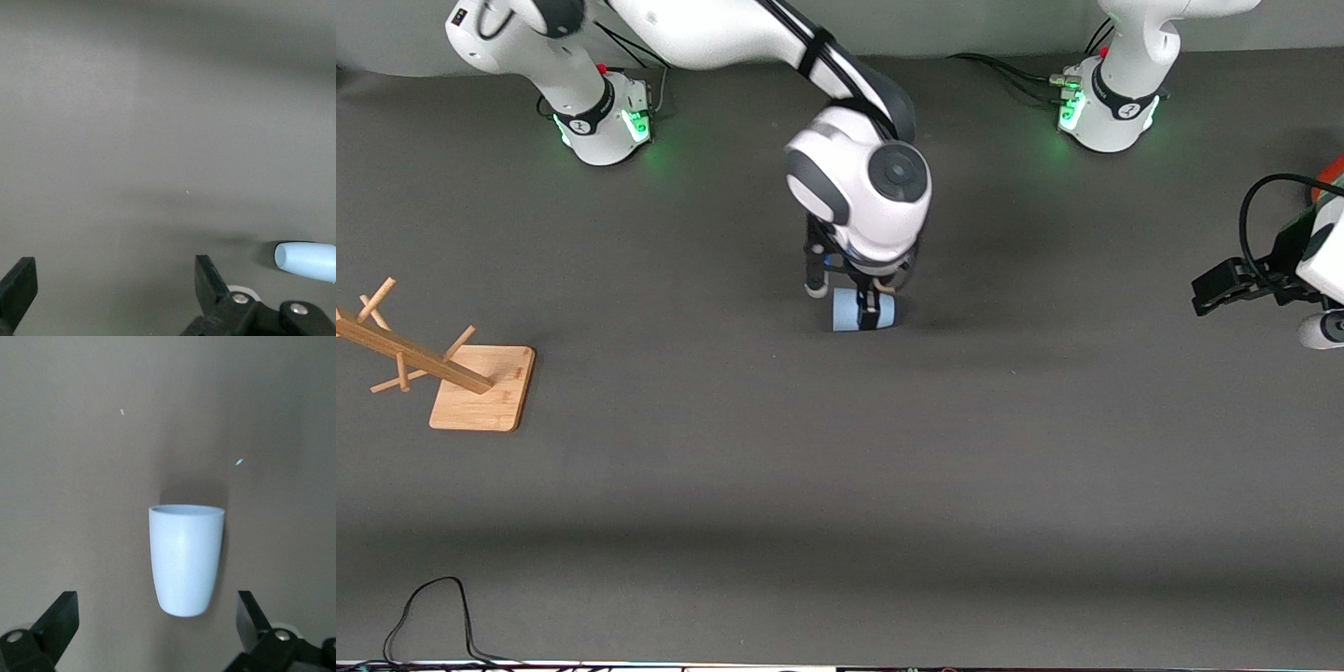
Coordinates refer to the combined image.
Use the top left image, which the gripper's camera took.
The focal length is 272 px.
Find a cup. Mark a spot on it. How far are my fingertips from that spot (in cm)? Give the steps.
Where the fingertips would meet: pixel (116, 273), depth ≈ 16.4 cm
Cup: pixel (309, 260), depth ≈ 54.4 cm
Ahead = object depth - fingertip depth = 54.4 - 16.4 = 38.0 cm
Right of the fingertips ≈ 36.6 cm
Down from the fingertips ≈ 11.9 cm
Distance = √(ahead² + right² + down²) = √(38.0² + 36.6² + 11.9²) = 54.1 cm
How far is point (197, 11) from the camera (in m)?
0.515
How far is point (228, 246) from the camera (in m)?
0.601
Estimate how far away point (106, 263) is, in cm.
59.7
